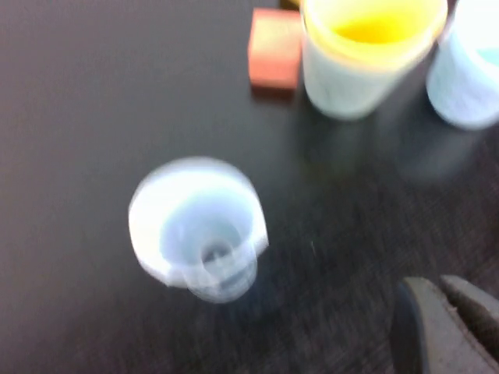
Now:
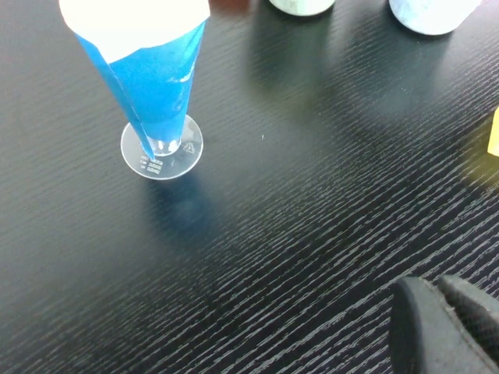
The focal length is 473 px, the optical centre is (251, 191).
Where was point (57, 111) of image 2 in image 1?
[123, 241]
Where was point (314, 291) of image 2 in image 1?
out of view
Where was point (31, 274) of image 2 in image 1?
out of view
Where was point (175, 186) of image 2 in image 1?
[235, 313]
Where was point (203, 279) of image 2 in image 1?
out of view
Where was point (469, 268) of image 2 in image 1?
out of view
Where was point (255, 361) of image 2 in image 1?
out of view
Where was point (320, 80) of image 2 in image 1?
[368, 187]
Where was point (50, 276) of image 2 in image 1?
out of view
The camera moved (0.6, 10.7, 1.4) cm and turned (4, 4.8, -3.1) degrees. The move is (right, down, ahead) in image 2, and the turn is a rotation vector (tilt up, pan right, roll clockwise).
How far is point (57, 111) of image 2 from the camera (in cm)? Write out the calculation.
Same point in image 1: (123, 241)
Lens distortion: small
With the camera's turn undone = (123, 241) rotated by (-4, -4.8, 3.1) degrees = (74, 268)
Shift in y = 268 − 111 = 157 px
Pixels from centre = 268 − 191 = 77 px
Depth = (focal length × move down − pixels from centre × move ahead) ÷ shift = (473 × 10.7 − 77 × 1.4) ÷ 157 = (5061.1 − 107.8) ÷ 157 = 4953.3 ÷ 157 = 31.5 cm
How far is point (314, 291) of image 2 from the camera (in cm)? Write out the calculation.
Same point in image 1: out of view, so can't triangulate
Estimated depth ≈ 27.8 cm
